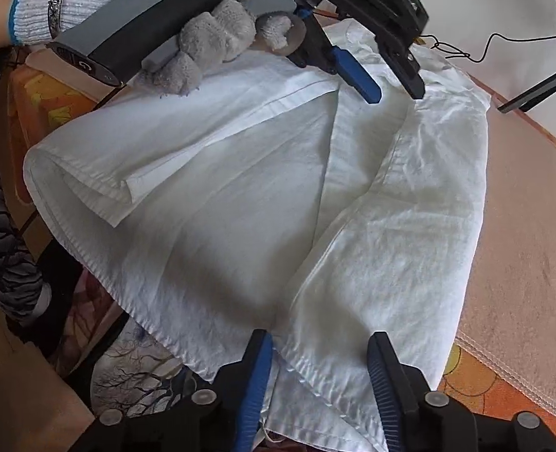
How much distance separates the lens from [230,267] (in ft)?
0.47

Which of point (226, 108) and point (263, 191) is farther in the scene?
point (226, 108)

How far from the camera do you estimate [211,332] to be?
0.455ft

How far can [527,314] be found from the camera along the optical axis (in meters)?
0.15

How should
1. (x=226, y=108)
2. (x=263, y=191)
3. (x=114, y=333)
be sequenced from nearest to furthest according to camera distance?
(x=263, y=191), (x=226, y=108), (x=114, y=333)

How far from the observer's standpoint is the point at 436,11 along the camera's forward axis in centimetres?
48.7

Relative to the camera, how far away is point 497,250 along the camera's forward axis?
0.595ft

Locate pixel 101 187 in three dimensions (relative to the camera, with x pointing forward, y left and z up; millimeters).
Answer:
(152, 96, 22)

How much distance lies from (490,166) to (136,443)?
1.084 feet

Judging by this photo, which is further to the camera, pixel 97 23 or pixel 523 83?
pixel 523 83

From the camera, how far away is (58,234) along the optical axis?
0.546 feet

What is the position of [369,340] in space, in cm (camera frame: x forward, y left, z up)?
(10.6, -3.2, -4.1)

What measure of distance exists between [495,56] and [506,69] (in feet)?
0.11

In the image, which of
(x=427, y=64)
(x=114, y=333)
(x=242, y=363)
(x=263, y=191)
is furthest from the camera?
(x=114, y=333)

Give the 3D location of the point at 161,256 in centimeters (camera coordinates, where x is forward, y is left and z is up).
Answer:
(15.1, 5.8, -1.4)

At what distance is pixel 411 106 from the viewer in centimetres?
25.5

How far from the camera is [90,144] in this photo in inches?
6.41

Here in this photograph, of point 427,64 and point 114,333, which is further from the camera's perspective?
point 114,333

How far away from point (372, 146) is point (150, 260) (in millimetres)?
159

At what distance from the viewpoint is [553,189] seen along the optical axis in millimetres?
275

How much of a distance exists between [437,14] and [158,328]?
715 mm

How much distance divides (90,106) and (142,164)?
5.05 inches

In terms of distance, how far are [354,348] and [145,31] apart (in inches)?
5.91
